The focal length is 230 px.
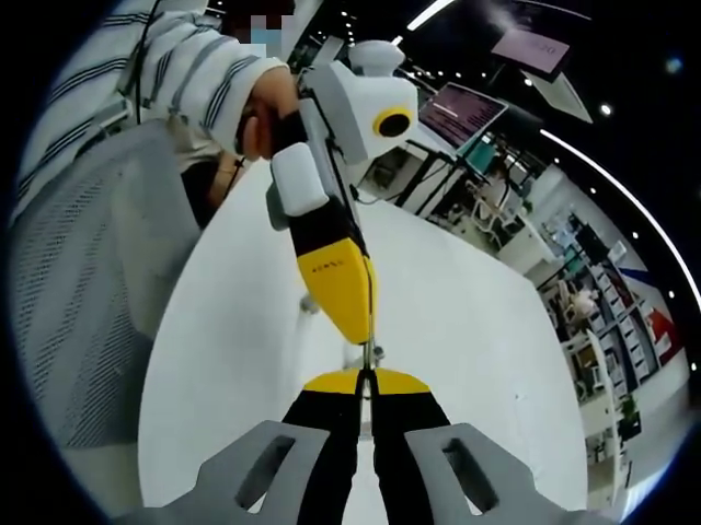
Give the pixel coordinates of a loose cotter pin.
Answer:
[369,354]

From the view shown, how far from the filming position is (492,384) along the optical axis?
0.34 metres

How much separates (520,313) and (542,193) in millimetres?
5300

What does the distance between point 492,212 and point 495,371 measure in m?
2.11

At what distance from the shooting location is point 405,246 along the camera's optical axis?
0.47m

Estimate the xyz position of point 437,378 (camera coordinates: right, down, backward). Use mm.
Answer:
(108, 160, -293)

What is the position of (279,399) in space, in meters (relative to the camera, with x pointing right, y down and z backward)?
(-0.079, 0.127, -0.187)

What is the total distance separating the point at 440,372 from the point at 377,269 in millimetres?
193

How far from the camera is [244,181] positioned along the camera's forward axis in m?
0.36

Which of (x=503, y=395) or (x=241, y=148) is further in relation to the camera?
(x=503, y=395)

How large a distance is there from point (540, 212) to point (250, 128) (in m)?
5.79

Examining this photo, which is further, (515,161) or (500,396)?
(515,161)

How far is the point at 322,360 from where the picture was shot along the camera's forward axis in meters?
0.24

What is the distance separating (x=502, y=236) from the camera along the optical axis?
10.377ft

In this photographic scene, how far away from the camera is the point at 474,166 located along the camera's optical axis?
157.4 cm

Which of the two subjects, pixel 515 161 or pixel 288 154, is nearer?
pixel 288 154

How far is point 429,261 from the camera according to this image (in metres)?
0.48

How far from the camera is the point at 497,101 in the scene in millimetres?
452
